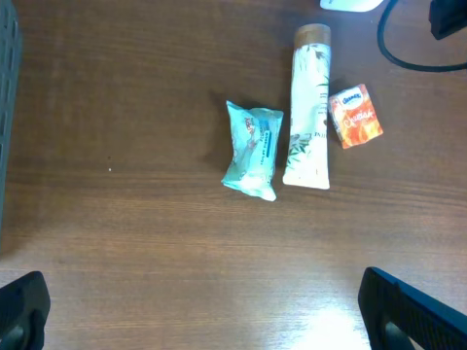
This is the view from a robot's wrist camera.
Input: how long is the tube located at (307, 159)
Output: I'd guess 222 mm.
Input: Is the tube located at (307, 159)'s width bigger than 71 mm?
Output: No
Input: I'd like the distance from the camera to the tube located at (307, 159).
Output: The tube located at (307, 159) sits about 400 mm away.
